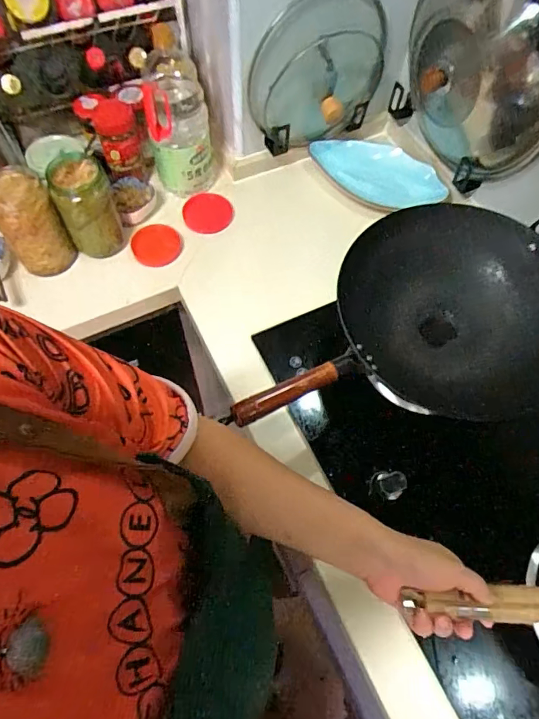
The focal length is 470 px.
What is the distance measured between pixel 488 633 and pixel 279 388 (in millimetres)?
422

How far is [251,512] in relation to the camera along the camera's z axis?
42.6cm

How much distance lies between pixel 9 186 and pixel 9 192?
0.016m

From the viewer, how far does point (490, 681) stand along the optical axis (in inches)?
22.75

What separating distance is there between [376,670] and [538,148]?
0.817m

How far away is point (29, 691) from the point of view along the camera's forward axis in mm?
218

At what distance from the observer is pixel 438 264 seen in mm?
753

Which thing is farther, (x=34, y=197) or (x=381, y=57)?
(x=381, y=57)

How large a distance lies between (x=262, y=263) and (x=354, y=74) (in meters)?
0.416

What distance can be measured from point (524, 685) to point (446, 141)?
2.785 ft

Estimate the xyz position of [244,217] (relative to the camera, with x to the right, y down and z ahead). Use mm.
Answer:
(-56, -313, 1031)

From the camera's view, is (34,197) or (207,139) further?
(207,139)

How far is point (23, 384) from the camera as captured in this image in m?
0.274

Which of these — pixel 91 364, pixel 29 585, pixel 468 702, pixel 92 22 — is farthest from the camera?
pixel 92 22

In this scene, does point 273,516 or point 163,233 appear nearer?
point 273,516

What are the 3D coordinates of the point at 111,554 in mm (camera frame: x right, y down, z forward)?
(-100, 123, 295)

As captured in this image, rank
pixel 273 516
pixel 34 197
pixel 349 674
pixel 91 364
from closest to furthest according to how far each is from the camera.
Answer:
pixel 91 364
pixel 273 516
pixel 34 197
pixel 349 674

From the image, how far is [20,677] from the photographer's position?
21.8cm

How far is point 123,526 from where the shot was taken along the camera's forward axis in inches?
12.17

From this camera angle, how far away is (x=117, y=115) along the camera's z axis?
34.52 inches

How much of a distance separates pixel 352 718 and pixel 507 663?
81.8 cm

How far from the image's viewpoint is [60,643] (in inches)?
9.54

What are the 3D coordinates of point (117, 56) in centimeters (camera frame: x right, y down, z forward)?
(-31.2, -62.1, 95.7)
